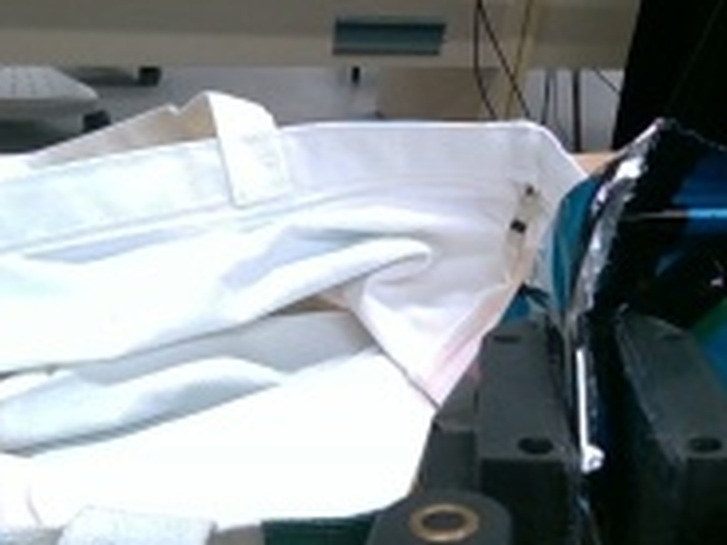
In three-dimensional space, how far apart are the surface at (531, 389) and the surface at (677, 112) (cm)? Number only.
147
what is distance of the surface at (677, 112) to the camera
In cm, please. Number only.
144
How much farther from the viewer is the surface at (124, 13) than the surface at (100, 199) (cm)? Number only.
102
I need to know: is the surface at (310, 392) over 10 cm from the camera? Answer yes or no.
yes
